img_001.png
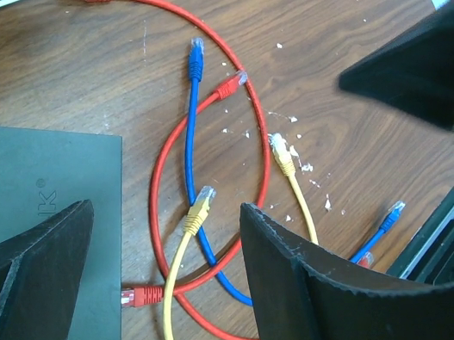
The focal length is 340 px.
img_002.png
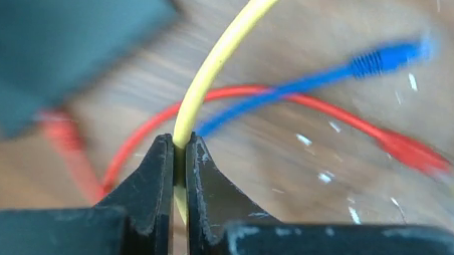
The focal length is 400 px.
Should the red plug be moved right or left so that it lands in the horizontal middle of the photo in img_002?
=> left
